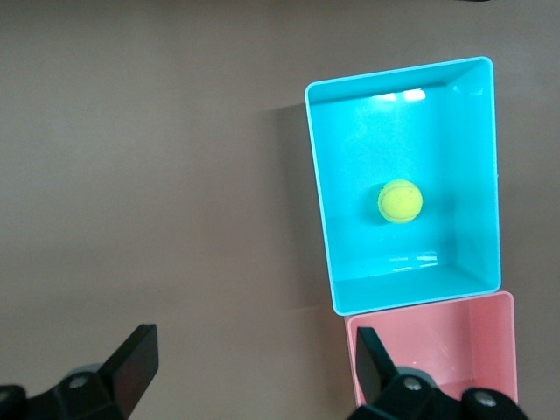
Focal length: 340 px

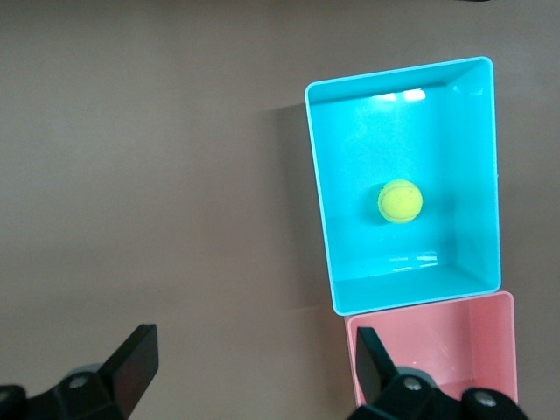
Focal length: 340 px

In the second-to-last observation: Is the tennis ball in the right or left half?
Right.

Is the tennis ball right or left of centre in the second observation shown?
Right.

